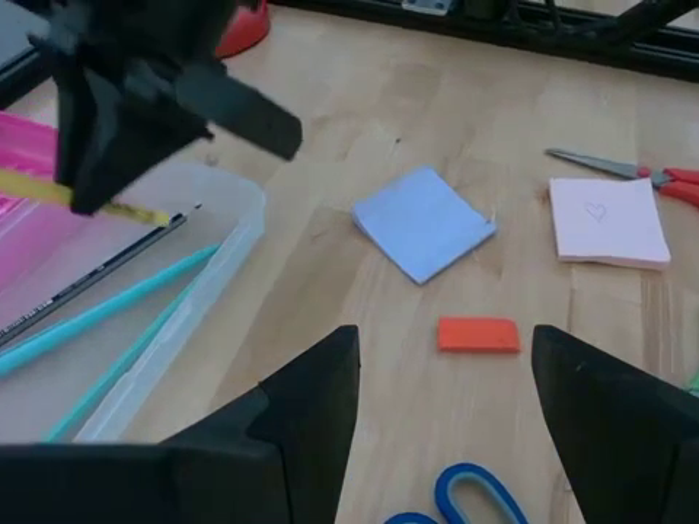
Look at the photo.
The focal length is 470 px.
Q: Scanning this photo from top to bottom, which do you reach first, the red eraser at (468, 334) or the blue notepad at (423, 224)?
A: the blue notepad
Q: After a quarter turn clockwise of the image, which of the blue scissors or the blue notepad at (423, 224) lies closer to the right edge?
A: the blue notepad
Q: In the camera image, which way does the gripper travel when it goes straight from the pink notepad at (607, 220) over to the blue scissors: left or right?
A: left
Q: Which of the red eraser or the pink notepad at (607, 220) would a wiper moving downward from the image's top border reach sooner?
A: the pink notepad
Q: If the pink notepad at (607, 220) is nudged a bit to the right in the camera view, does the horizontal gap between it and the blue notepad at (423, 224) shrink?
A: no
